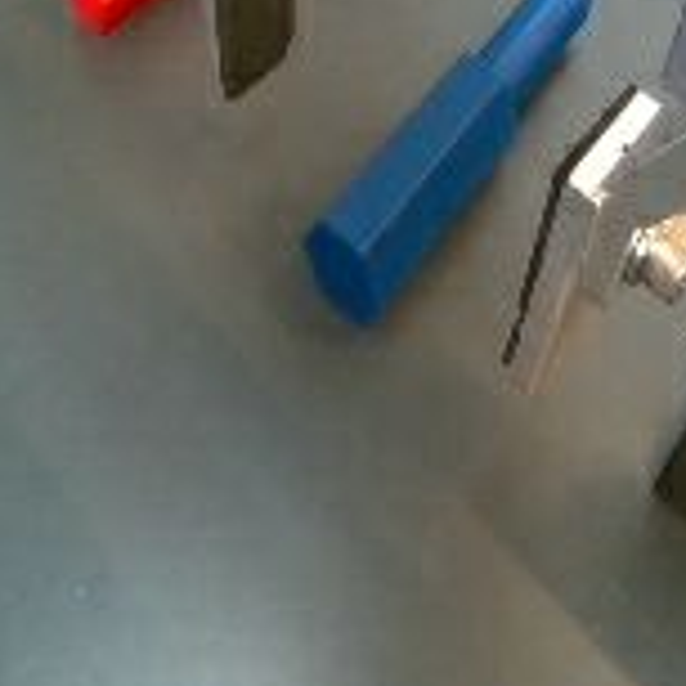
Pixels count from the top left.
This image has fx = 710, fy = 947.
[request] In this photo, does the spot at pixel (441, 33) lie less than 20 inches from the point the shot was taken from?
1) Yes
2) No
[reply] 1
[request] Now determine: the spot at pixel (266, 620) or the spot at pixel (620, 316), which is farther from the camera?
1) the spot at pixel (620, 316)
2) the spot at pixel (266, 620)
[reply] 1
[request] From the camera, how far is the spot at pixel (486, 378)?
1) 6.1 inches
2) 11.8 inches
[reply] 1
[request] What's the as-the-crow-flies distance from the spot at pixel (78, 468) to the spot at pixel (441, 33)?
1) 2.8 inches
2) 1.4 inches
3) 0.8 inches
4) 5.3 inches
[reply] 4
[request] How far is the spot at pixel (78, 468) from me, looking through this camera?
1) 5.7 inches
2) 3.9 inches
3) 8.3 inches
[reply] 1
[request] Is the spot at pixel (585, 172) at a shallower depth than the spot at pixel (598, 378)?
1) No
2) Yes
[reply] 2
